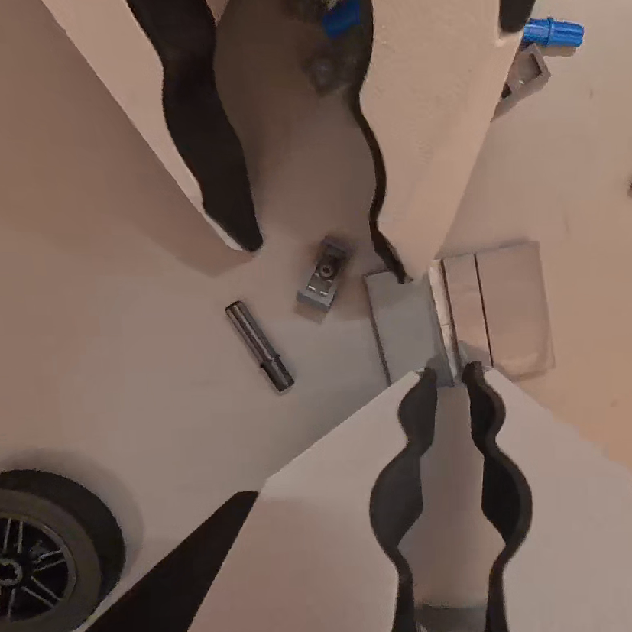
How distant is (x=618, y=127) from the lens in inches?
5.87

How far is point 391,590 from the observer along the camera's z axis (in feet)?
0.24

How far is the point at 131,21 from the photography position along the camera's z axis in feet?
0.37

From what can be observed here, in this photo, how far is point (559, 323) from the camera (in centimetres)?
15.4

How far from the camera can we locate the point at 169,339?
0.17 m

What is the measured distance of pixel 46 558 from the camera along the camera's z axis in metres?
0.16
